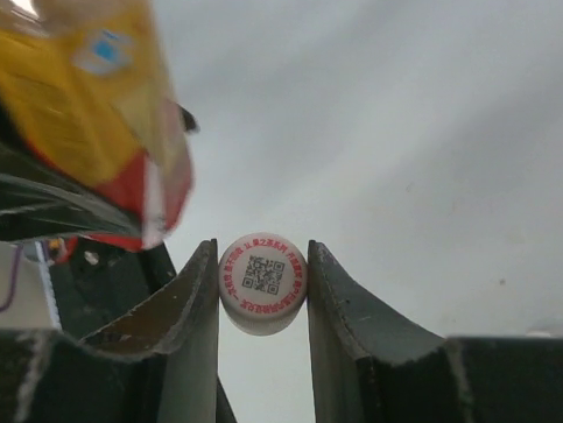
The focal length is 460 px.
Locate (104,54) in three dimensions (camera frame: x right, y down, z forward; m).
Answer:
(-0.063, -0.056, 0.157)

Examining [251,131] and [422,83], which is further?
[251,131]

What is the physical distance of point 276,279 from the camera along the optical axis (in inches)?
5.06

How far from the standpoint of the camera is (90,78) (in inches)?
6.34

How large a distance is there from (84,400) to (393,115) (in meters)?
0.416

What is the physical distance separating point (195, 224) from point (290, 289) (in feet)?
1.188

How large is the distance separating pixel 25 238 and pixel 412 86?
1.135 feet

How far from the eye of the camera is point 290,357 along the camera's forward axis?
0.397 meters

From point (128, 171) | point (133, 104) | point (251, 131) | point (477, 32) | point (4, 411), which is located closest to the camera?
point (4, 411)

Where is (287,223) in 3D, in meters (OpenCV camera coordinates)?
(0.005, 0.011, 0.435)

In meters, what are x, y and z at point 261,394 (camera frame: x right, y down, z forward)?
(-0.018, 0.158, 0.397)

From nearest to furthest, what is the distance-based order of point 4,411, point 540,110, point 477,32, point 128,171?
1. point 4,411
2. point 128,171
3. point 540,110
4. point 477,32

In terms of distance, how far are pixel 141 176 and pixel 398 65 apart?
0.315 m

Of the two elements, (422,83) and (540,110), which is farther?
(422,83)

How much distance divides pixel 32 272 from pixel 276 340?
13.19 inches

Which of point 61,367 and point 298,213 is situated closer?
point 61,367

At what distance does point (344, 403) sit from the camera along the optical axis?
63 mm

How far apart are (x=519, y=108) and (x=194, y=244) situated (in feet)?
1.067

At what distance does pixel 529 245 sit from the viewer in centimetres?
35.0

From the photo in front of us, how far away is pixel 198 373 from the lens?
3.27 inches

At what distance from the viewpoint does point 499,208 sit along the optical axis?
1.201 ft

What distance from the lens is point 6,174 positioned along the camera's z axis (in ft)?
0.646

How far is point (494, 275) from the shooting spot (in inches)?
13.92
